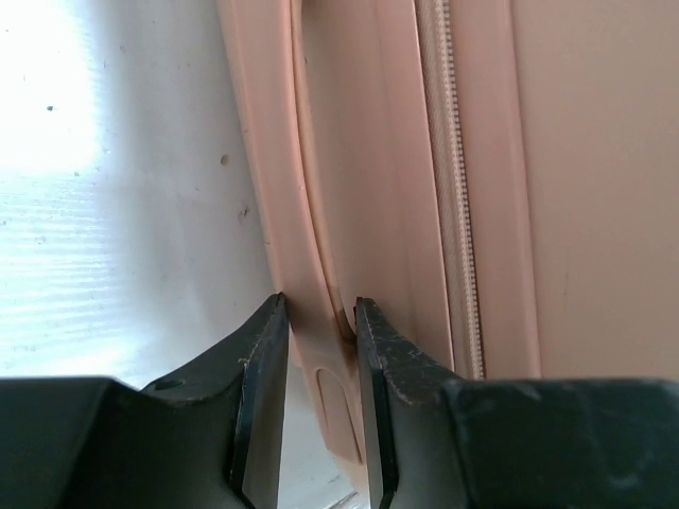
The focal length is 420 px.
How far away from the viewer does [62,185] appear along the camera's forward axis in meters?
0.147

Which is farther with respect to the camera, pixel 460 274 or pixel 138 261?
pixel 138 261

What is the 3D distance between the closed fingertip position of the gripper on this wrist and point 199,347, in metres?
0.076

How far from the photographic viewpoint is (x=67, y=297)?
0.149m

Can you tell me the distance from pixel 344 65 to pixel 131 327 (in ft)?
0.421

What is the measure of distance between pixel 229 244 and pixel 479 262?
0.399ft

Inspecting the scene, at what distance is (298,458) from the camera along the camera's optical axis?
238 millimetres

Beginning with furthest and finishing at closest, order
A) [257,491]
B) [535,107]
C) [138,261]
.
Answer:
[138,261]
[535,107]
[257,491]

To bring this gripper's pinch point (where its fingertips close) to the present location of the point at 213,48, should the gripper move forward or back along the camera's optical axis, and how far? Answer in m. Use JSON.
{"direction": "forward", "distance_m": 0.040}

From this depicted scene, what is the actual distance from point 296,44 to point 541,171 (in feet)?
0.249

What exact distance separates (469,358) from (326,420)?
0.197 feet

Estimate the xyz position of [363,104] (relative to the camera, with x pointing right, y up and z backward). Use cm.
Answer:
(0.6, 4.7, -12.3)

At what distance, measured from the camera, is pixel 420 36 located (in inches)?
4.35

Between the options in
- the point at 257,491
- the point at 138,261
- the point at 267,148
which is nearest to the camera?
the point at 257,491

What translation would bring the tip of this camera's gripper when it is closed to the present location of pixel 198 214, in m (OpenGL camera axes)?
(-0.059, 0.037, -0.038)

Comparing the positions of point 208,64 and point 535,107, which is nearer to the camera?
point 535,107

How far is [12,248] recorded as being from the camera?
13.7 cm

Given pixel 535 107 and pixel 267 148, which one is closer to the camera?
pixel 535 107

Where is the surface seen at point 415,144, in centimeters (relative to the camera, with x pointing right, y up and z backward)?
(2.1, 3.3, -11.9)

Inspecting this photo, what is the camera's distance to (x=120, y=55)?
160 millimetres

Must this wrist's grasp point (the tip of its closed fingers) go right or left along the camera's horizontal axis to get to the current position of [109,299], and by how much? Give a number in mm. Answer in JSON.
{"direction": "left", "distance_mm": 85}

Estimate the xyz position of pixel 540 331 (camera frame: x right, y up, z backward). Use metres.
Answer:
(0.059, -0.021, -0.124)

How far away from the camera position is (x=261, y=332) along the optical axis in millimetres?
106

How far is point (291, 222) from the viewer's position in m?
0.132

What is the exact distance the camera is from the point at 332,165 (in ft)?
0.440

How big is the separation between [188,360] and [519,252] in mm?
145

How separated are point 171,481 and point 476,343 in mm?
104
